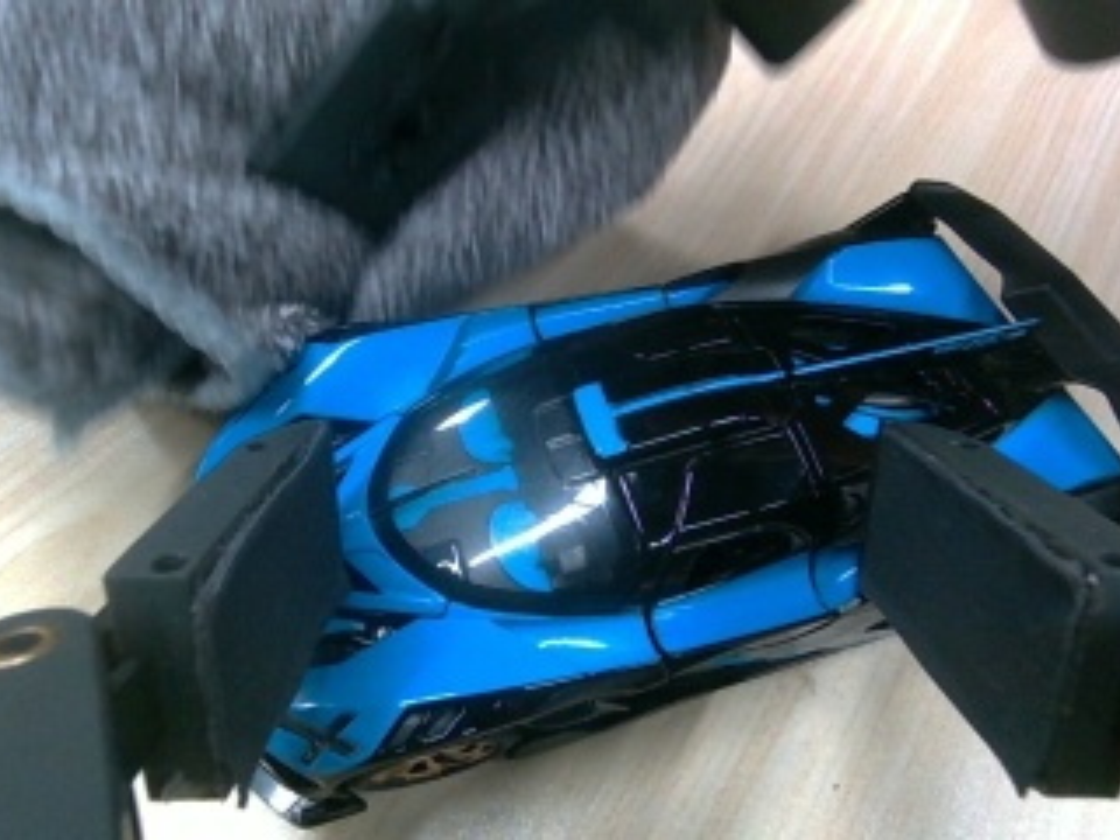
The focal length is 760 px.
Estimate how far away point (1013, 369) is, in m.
0.120
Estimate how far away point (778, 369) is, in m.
0.109
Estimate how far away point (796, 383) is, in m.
0.108
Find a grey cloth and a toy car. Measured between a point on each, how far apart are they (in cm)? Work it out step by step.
Grey cloth: at (29, 211), depth ≈ 10.0 cm
Toy car: at (603, 460), depth ≈ 10.2 cm
Difference in the image plane ≈ 8.3 cm
Depth difference = 10.2 - 10.0 = 0.2 cm
Straight-line distance = √(difference in the image plane² + depth difference²) = √(8.3² + 0.2²) = 8.3 cm
